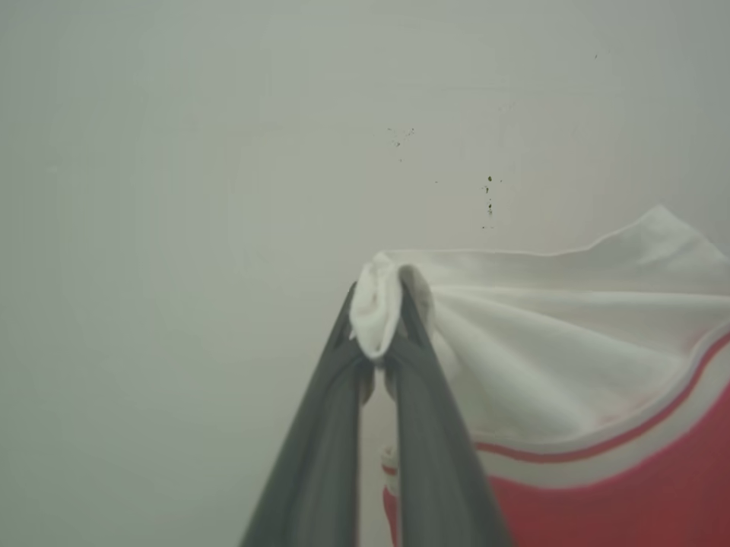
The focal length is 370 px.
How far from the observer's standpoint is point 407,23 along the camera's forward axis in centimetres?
28.4

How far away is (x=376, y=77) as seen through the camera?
282mm

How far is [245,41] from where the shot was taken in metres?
0.275

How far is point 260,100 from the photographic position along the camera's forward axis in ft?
0.896

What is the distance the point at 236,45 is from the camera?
0.901 feet

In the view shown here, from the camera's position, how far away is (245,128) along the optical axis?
271 mm

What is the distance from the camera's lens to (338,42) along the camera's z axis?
0.280 m

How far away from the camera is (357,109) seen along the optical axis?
0.280m

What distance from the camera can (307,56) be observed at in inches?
10.95
